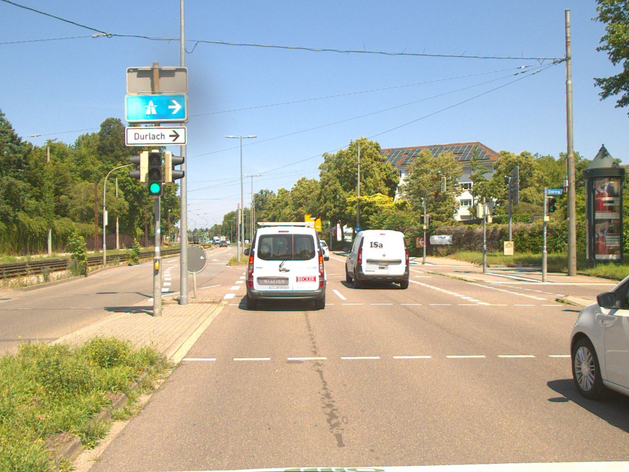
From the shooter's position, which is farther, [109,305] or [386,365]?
[109,305]

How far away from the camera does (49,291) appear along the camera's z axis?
20.0 meters

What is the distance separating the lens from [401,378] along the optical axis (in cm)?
693

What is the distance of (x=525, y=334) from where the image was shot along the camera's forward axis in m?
10.3

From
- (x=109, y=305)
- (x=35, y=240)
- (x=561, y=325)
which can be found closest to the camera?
(x=561, y=325)

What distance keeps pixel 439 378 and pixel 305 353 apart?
7.08 feet

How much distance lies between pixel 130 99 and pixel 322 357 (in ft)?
22.5

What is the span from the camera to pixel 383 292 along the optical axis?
59.8ft

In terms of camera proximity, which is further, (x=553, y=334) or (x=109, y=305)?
(x=109, y=305)

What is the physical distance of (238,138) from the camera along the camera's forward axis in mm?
46577

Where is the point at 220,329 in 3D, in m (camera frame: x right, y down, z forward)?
(-1.60, 1.51, 10.80)

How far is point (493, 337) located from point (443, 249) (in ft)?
133

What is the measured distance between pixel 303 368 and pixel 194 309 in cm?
646

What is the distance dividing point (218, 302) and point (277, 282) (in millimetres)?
2241

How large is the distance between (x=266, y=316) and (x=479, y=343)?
4.57 meters

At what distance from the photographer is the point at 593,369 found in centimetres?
623

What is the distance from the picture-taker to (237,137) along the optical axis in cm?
4643

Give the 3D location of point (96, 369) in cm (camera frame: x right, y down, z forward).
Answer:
(-205, 119, 591)

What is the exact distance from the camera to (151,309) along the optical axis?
44.4ft

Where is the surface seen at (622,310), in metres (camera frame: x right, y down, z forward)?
(2.77, 0.64, 5.77)

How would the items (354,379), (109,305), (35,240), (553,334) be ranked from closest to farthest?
(354,379), (553,334), (109,305), (35,240)

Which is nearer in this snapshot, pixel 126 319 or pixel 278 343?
pixel 278 343

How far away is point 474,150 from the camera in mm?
78757
